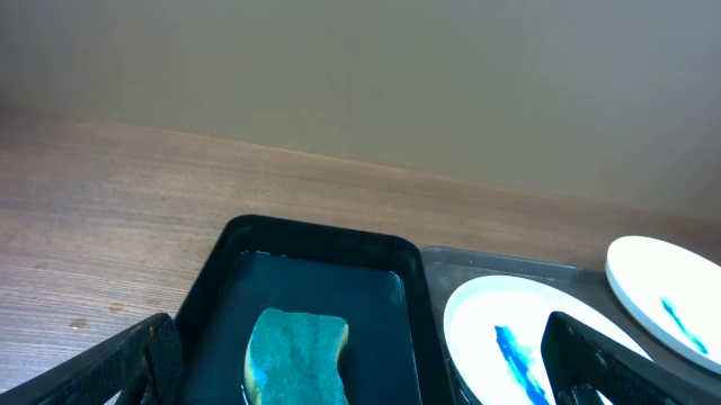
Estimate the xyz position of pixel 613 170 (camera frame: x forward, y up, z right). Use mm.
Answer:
(639, 58, 445)

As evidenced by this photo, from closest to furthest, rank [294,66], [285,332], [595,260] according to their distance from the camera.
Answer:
[285,332] < [595,260] < [294,66]

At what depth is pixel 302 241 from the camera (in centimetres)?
36.0

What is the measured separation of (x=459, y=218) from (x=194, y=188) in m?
0.351

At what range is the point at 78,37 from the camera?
0.510 meters

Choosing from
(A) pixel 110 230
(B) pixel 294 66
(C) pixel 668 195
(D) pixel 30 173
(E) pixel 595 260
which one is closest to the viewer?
(A) pixel 110 230

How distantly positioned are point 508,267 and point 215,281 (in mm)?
312

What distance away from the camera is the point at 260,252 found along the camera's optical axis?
36.3 centimetres

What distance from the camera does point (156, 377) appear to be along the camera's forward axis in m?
0.084

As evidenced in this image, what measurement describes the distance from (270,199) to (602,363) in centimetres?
42.3

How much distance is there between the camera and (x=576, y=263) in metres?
0.470

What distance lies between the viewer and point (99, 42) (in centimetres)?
51.3

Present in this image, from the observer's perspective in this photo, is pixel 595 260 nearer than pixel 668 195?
Yes

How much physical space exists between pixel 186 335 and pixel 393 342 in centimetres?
15.8

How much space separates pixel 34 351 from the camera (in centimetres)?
24.0

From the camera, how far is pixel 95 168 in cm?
44.8

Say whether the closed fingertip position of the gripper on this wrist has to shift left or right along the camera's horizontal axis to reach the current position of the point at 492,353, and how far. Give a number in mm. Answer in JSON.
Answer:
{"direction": "right", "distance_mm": 113}

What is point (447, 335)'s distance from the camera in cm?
30.0

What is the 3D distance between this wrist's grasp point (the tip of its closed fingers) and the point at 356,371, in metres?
0.199

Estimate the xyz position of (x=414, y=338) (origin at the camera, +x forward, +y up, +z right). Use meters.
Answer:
(0.306, -0.113, 0.044)

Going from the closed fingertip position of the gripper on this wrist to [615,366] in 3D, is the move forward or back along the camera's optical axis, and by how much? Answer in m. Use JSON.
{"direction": "back", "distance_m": 0.028}

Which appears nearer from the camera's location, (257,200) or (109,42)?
(257,200)

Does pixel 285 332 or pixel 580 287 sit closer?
pixel 285 332

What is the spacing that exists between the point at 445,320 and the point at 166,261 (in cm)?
25.6

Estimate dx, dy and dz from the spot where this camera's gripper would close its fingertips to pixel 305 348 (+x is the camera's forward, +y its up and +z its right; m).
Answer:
(0.151, -0.064, -0.036)

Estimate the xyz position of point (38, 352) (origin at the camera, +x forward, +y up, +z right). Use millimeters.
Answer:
(240, -99, -214)

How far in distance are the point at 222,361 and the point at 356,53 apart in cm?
43.7
